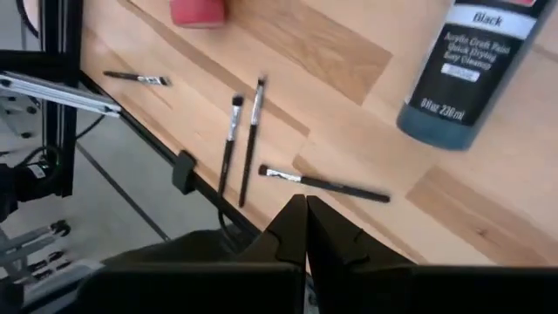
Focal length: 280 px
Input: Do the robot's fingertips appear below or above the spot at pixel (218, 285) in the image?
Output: Above.
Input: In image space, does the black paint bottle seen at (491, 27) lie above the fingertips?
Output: Yes.
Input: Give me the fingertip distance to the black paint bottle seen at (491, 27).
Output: 13.7cm.
